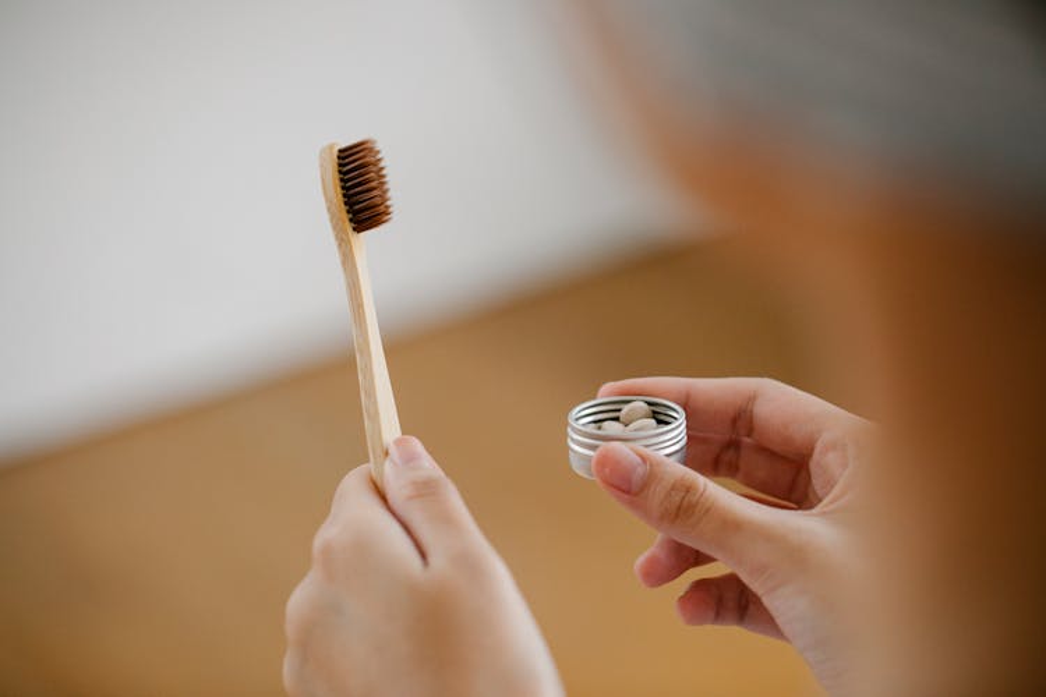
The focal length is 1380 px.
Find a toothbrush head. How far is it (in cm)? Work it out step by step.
Pixel: (356, 186)
Edges: (345, 147), (370, 229)
Apparent size = √((370 − 345)² + (229 − 147)²) = 86 px
True size ≈ 2.8 cm
Depth = focal length × true size ÷ apparent size = 1380 × 2.8 ÷ 86 = 44.9 cm
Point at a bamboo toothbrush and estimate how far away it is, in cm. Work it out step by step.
Pixel: (350, 223)
Edges: (347, 145), (381, 485)
Apparent size = √((381 − 347)² + (485 − 145)²) = 342 px
True size ≈ 11.0 cm
Depth = focal length × true size ÷ apparent size = 1380 × 11.0 ÷ 342 = 44.4 cm
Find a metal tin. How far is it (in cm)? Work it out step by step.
Pixel: (610, 410)
Edges: (566, 434), (685, 425)
Apparent size = √((685 − 566)² + (434 − 425)²) = 119 px
True size ≈ 4.0 cm
Depth = focal length × true size ÷ apparent size = 1380 × 4.0 ÷ 119 = 46.4 cm
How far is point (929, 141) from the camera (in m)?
0.217
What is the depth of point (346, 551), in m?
0.384
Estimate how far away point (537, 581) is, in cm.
63.6
